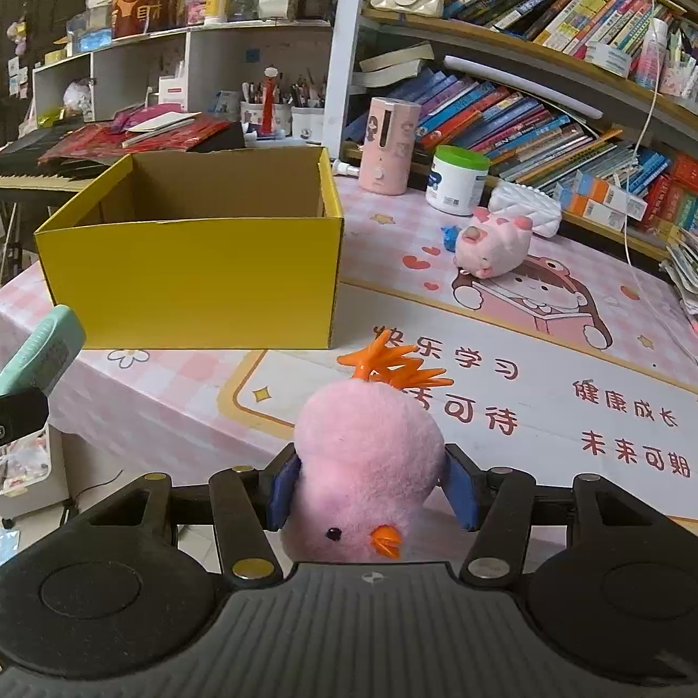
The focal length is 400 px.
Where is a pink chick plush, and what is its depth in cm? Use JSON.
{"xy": [368, 444], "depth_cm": 11.0}
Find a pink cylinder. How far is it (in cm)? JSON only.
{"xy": [389, 144], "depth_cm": 57.1}
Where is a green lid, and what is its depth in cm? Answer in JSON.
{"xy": [466, 158], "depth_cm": 55.0}
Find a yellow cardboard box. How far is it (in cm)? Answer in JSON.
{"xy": [176, 251], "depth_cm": 24.5}
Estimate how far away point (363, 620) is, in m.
0.045
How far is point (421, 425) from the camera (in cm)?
11.7
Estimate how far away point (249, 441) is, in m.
0.257
